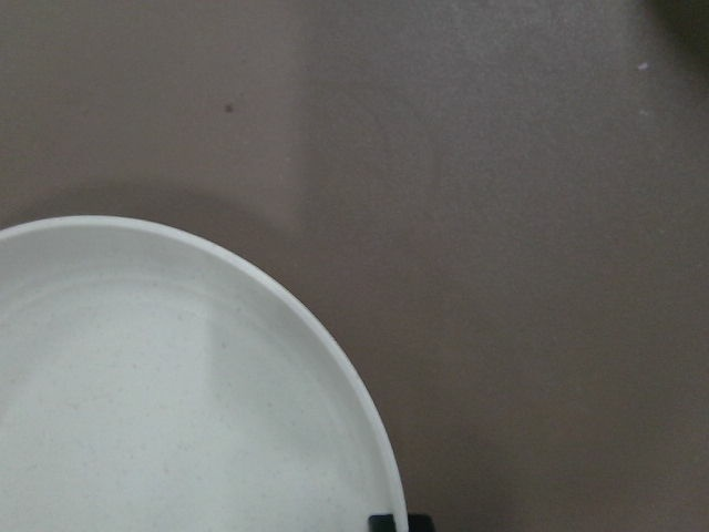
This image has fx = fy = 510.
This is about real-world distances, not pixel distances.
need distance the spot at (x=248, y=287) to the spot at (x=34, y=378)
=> About 8.3cm apart.
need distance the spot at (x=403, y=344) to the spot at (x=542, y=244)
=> About 5.3cm apart.
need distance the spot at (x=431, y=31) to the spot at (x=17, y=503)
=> About 20.8cm apart.
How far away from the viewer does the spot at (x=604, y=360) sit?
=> Close to 15.7cm.
